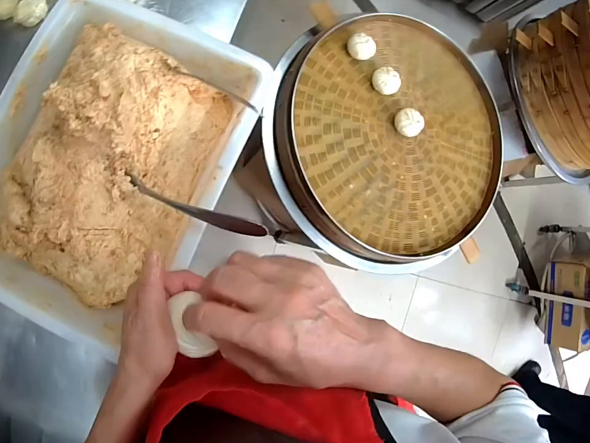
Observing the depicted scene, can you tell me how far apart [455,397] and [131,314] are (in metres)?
0.274

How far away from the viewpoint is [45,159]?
11.30 inches

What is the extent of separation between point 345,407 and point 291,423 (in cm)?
4.4

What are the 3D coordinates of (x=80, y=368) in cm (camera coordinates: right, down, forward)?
(-29.5, 20.4, 42.9)

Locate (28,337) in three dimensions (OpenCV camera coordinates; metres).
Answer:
(-0.370, 0.162, 0.409)

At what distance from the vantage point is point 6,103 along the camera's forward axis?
1.007ft

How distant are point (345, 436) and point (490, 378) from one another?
0.174 meters

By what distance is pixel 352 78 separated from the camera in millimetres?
684

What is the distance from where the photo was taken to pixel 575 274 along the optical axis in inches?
51.08

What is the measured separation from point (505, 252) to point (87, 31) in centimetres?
184.4

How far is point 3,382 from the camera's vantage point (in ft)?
1.284

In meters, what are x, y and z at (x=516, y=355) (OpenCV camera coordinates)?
(1.192, 0.719, 1.684)

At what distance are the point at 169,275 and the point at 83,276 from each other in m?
0.159

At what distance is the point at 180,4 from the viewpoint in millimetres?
462

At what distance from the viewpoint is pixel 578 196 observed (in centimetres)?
181.2

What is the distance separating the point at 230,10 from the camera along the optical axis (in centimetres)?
47.7

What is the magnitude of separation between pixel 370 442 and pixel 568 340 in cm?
170.5

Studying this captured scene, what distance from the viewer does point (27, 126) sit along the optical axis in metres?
0.356
